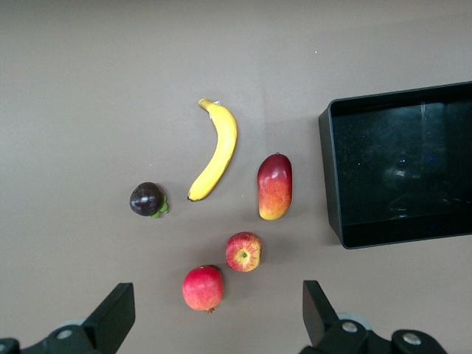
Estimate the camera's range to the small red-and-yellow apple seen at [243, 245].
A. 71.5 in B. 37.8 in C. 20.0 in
C
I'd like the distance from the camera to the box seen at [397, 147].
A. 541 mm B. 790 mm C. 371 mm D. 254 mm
A
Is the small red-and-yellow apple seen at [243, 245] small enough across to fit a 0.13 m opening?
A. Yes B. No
A
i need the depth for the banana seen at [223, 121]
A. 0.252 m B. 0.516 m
B
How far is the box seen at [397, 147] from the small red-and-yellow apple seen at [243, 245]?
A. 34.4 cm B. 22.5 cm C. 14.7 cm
A
